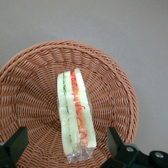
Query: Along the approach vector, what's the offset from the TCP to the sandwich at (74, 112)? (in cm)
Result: 5
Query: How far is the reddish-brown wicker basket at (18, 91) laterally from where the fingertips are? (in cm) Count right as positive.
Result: -12
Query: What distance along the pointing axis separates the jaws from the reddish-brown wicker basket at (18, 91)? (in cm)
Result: 14
